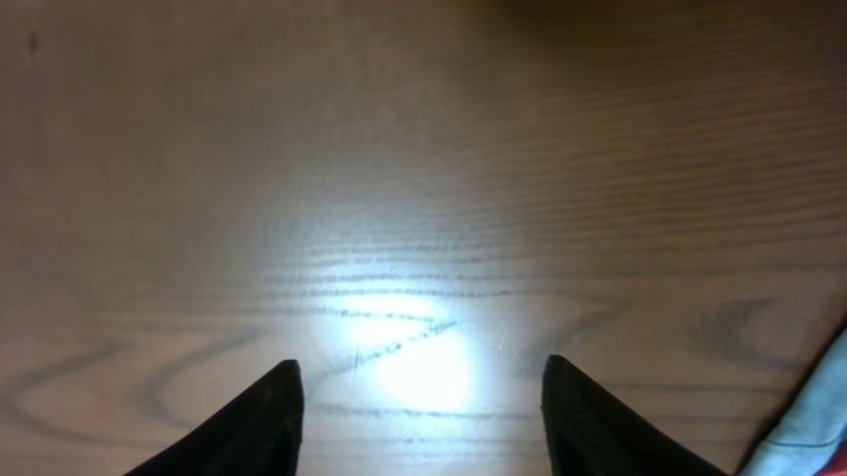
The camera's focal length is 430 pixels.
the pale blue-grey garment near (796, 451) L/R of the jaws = right
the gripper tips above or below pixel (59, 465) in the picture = above
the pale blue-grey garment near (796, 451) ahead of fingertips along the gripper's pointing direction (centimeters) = 9.0
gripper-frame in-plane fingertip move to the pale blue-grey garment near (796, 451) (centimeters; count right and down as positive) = [20.2, 12.9]
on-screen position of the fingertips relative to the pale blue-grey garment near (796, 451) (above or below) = above
